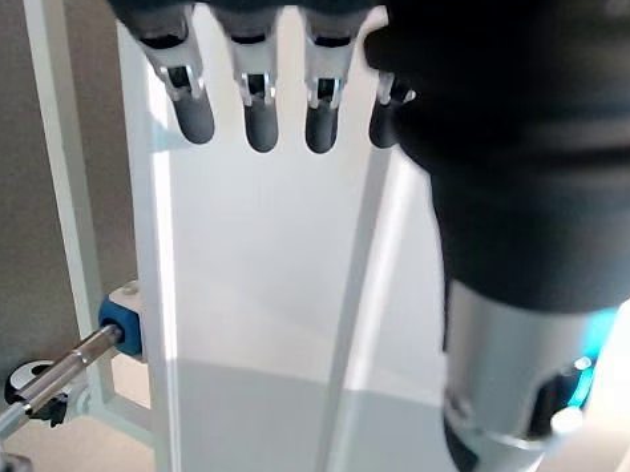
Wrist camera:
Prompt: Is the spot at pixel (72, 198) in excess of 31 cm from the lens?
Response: Yes.

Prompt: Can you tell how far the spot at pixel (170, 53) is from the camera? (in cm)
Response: 12.3

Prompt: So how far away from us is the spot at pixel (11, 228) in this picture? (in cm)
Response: 59.9

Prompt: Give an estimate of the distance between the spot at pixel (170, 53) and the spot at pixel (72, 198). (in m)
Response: 0.446

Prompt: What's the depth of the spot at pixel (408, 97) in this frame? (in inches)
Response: 5.8

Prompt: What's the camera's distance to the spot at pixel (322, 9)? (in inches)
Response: 3.2

